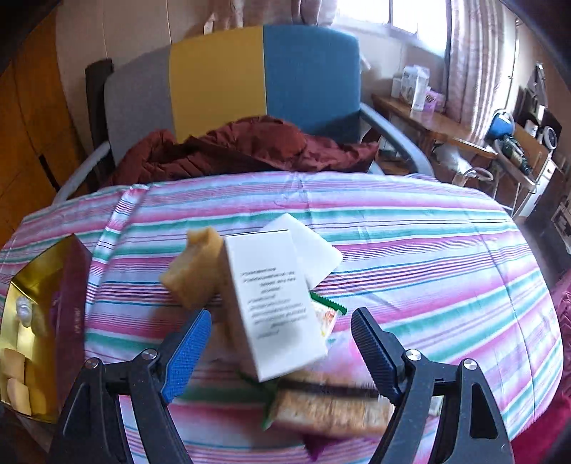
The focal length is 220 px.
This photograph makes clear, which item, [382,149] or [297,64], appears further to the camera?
[382,149]

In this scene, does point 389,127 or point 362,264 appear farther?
point 389,127

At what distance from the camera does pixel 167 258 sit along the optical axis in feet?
0.86

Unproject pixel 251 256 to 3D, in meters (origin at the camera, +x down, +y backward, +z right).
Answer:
(0.004, -0.144, -0.019)

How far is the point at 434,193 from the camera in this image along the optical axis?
35.1cm

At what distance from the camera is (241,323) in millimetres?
128

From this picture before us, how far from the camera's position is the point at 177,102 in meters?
0.65

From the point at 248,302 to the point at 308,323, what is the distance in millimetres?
42

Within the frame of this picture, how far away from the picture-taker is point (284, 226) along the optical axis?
0.27 meters

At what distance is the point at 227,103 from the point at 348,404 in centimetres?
89.9

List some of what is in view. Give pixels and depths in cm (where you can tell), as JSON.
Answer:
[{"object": "yellow sponge", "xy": [192, 271], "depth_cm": 18.8}, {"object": "cluttered desk", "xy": [446, 132], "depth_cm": 57.9}, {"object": "tin", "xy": [32, 321]}, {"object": "white box", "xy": [274, 307], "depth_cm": 13.5}, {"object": "dark red jacket", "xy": [232, 150], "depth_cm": 42.2}, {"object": "cracker pack", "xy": [332, 410], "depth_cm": 11.9}]

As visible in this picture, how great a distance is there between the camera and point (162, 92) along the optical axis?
0.61 meters

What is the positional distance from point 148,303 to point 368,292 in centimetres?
25.8

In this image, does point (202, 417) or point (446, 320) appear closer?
point (202, 417)

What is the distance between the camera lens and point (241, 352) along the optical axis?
0.473 ft

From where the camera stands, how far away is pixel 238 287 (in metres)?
0.13

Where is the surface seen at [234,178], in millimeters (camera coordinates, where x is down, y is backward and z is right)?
(-126, -368, -81)

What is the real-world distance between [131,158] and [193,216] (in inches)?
13.65
